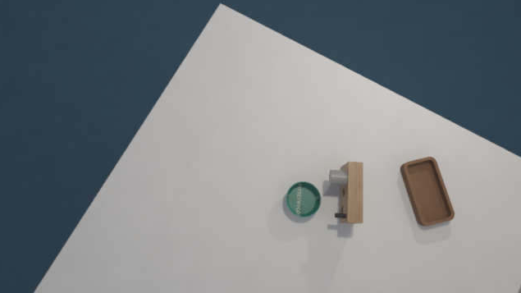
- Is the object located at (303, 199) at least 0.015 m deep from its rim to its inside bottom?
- yes
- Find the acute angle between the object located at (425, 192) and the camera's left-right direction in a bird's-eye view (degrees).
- 76°
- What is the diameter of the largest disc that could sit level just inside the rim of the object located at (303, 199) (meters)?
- 0.072 m
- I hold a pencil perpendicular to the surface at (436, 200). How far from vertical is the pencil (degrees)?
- 0°
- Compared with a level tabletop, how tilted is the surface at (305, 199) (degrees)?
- 0°
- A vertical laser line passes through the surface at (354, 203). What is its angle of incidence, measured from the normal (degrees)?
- 0°
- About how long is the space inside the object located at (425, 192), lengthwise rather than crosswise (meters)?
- 0.127 m
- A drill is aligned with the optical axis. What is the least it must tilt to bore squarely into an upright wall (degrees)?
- 79°
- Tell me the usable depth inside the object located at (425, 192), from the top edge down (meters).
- 0.019 m
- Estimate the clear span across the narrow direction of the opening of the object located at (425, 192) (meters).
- 0.062 m
